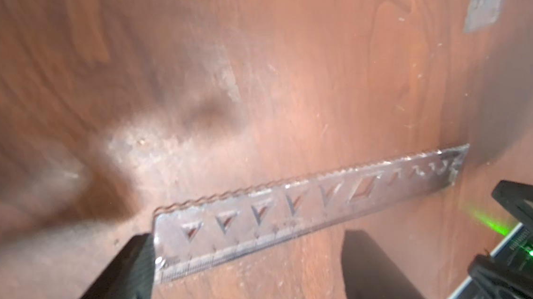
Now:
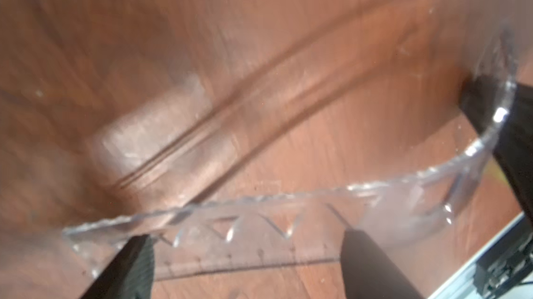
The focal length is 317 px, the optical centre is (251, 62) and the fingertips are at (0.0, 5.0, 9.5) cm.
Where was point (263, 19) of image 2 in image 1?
[300, 84]
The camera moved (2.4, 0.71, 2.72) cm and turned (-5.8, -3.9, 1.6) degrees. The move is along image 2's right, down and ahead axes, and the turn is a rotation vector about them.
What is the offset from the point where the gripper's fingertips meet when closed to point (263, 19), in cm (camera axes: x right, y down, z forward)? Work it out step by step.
Same point in image 1: (300, 84)
Lens distortion: small
With the camera's turn undone = (300, 84) rotated by (5.8, 3.9, -1.6) degrees = (322, 50)
Disparity in x = 322 - 263 = 59 px
Pixels from centre = 322 - 251 = 71 px
Depth = (focal length * move right - pixels from centre * move ahead) / disparity = (317 * 2.4 - 71 * 2.72) / 59 = (760.8 - 193.12) / 59 = 567.68 / 59 = 9.6 cm
Right of the camera = (x - centre x) * depth / focal length = (263 - 251) * 9.6 / 317 = 0.4 cm
Down from the camera = (y - centre y) * depth / focal length = (19 - 62) * 9.6 / 317 = -1.3 cm
From the fingertips = (right, down, depth) - fingertips = (0.4, -1.3, 9.6) - (0.0, 5.0, 9.5) = (0.4, -6.3, 0.1) cm
Between the fingers? no
